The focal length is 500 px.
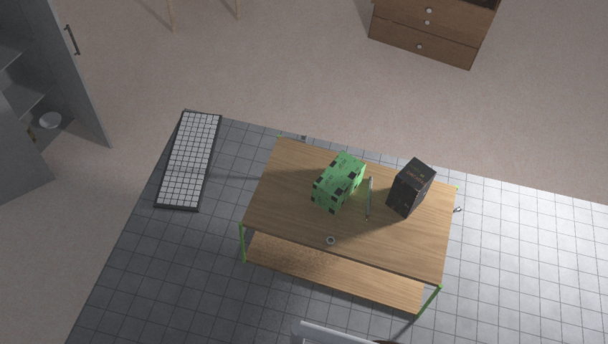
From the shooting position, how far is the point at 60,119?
8.031 feet

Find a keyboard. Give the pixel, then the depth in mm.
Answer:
(188,163), 1492 mm

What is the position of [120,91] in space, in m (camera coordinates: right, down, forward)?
(-0.956, -0.419, 2.606)

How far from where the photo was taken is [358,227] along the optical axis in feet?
3.873

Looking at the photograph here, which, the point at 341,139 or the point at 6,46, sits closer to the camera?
the point at 6,46

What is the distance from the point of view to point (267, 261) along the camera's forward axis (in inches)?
52.42

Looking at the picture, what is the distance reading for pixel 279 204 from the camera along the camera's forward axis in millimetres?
1202

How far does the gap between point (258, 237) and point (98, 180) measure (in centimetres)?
124.1

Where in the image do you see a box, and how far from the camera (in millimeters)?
(410, 187), 1108 millimeters

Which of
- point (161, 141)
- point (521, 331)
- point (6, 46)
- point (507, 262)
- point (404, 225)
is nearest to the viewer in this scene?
point (404, 225)

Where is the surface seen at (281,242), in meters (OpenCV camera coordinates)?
(-0.062, 0.192, 1.366)

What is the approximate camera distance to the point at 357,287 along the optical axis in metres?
1.307

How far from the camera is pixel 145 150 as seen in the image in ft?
7.884

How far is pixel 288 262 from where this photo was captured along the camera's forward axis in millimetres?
1334

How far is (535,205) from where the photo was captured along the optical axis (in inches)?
59.12

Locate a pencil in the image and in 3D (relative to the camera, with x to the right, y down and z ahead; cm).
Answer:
(368, 197), at (15.8, 6.2, 121.8)

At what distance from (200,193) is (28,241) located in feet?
3.653

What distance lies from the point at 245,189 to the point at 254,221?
310mm

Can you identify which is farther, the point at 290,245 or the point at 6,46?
the point at 6,46

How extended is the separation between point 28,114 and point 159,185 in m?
1.373
